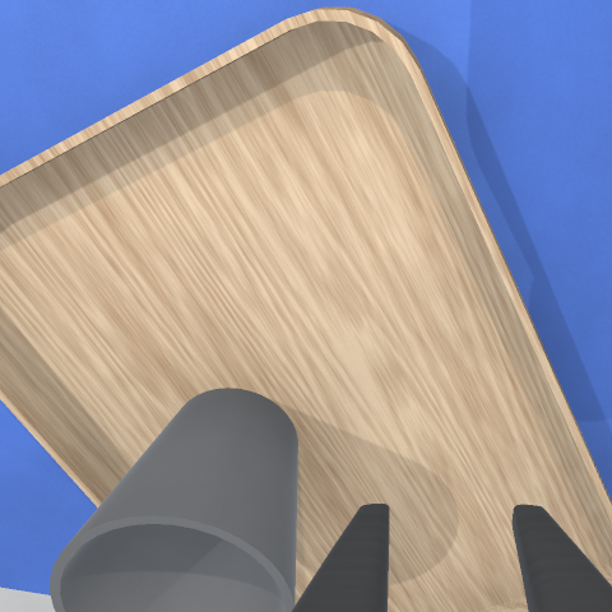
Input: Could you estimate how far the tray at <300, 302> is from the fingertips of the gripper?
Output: About 13 centimeters.
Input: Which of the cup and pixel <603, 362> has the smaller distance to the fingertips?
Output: The cup.
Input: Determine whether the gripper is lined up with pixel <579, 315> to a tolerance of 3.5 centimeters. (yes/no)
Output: No.
